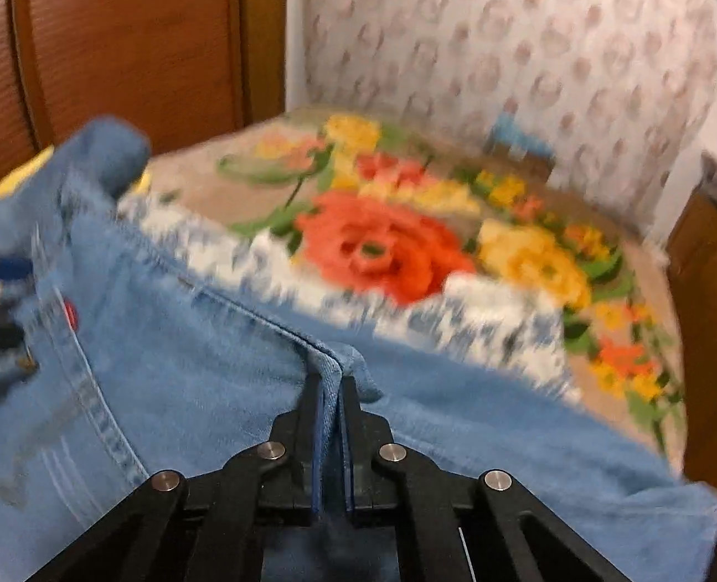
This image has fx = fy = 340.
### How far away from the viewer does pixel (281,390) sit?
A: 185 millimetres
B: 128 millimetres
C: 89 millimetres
B

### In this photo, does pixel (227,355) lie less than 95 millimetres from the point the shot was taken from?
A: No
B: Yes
A

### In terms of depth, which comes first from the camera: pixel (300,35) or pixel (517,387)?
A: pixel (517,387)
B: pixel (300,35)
A

